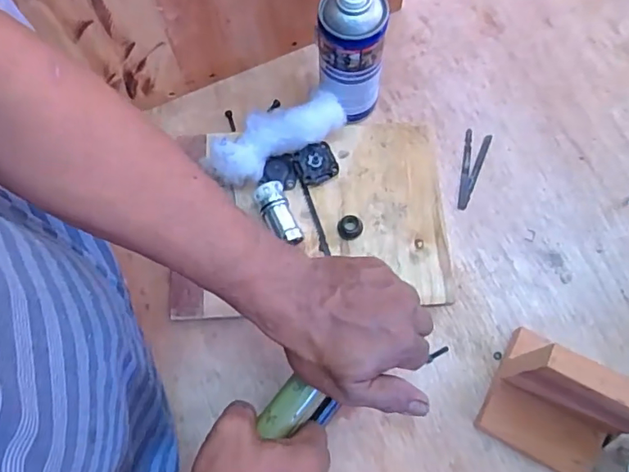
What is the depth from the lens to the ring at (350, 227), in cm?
53.7
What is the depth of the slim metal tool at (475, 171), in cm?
56.6
